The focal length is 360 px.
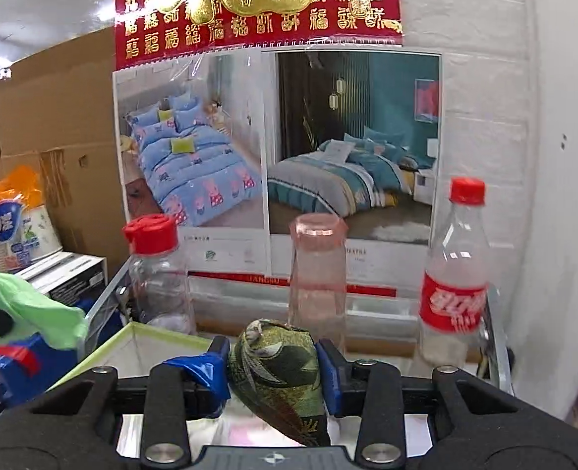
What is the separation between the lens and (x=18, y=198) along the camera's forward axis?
462 mm

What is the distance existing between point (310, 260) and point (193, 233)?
0.662ft

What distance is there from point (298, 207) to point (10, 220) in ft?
1.48

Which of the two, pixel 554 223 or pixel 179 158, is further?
pixel 179 158

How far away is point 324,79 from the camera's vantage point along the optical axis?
37.1 centimetres

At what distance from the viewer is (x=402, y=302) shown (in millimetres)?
366

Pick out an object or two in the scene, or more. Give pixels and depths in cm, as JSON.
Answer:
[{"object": "dark-green patterned fabric pouch", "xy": [279, 377], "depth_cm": 10.6}]

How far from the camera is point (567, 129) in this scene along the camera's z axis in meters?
0.26

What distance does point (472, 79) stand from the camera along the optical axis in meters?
0.34

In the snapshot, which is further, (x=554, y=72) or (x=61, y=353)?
(x=61, y=353)

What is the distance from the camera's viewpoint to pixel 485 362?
11.22 inches

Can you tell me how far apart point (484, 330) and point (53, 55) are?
0.66 meters

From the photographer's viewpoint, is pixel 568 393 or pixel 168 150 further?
pixel 168 150

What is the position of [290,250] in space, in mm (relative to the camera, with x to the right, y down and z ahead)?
(2, 18, 444)

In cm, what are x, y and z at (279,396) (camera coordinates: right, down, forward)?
(-0.3, 4.9, 10.6)

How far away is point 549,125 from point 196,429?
0.44m

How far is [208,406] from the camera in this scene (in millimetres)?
91

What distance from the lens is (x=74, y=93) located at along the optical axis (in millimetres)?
448
